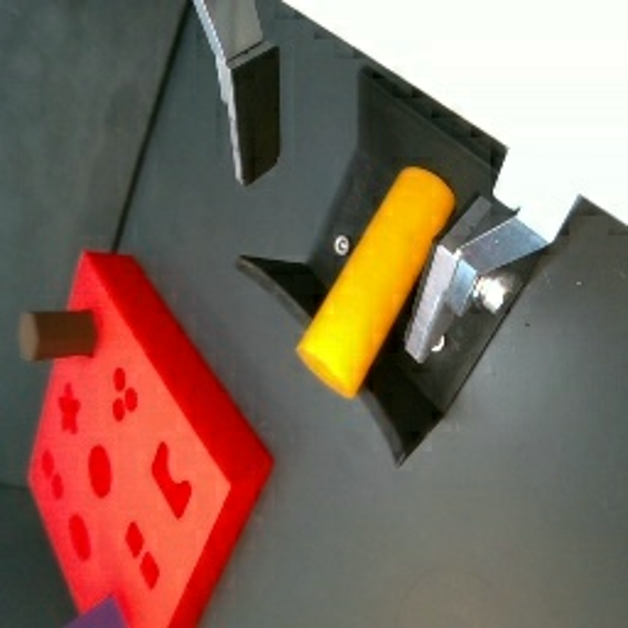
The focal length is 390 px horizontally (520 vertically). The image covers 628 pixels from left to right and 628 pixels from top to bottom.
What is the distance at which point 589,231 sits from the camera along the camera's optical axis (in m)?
0.19

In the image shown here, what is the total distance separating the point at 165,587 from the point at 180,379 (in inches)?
4.88

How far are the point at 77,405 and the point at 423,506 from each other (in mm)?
346

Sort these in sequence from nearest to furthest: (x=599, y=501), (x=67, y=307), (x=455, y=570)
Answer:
(x=599, y=501) < (x=455, y=570) < (x=67, y=307)

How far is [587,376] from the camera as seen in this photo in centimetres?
19.2

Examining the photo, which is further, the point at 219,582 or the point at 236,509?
the point at 219,582

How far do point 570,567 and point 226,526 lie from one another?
0.718 feet

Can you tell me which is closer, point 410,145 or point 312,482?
point 410,145

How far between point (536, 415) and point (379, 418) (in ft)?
0.30

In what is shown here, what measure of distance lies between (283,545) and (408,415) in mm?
158

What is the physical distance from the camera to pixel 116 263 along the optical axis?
1.216ft

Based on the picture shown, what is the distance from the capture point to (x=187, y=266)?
351 millimetres

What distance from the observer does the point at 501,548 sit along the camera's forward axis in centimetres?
21.5

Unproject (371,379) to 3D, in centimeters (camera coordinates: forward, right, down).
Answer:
(20.2, 3.4, 2.5)

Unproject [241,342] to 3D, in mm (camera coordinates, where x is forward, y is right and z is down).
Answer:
(318, -53, 16)

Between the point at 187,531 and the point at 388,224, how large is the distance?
8.71 inches

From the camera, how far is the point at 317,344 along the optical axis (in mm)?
182

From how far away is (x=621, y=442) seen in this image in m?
0.18

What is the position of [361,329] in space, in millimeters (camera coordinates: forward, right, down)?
(182, 26, 5)

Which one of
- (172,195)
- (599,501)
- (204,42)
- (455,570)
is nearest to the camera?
(599,501)

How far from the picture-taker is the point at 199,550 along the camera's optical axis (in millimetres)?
278

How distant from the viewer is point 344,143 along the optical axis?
0.861 feet

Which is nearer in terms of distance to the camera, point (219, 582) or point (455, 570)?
point (455, 570)
